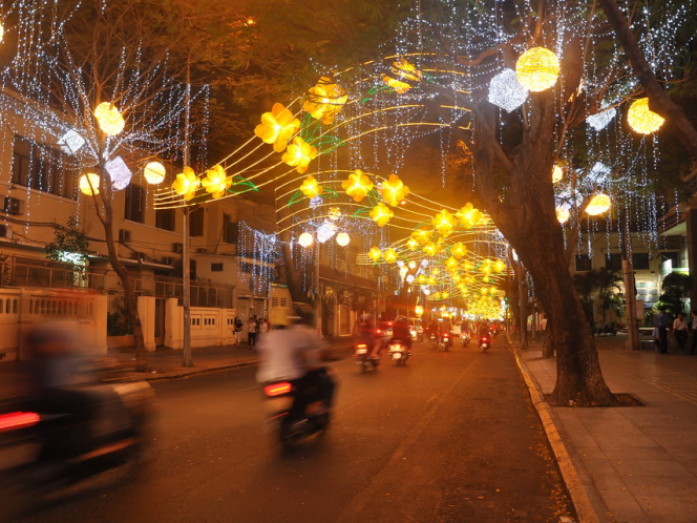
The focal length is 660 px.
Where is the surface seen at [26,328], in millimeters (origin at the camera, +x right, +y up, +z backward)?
(-3036, -629, -6144)

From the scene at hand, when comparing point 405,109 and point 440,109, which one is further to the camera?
point 405,109

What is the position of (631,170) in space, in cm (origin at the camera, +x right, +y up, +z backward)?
(793, 255, -1851)

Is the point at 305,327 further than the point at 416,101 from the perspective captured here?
No

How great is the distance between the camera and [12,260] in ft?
64.7

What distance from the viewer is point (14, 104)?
73.0ft

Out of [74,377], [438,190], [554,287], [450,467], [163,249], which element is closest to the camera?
[74,377]

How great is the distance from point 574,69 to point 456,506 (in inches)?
369

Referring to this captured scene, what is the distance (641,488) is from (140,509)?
14.8 ft

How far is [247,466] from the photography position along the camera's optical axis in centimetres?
728

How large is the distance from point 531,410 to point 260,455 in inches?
258

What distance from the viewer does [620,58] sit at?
13.8 metres

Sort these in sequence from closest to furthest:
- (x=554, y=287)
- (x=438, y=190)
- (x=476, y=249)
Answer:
(x=554, y=287)
(x=438, y=190)
(x=476, y=249)

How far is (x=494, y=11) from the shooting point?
11.8 metres

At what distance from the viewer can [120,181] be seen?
18144 millimetres

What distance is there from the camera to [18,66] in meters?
20.2

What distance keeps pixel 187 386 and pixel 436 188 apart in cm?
1113

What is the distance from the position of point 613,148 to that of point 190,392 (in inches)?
512

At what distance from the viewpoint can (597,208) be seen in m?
16.3

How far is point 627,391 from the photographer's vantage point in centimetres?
1369

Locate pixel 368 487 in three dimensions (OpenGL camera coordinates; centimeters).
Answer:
(20, -225, -653)

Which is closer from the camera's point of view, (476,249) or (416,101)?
(416,101)

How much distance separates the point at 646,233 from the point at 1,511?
188 feet
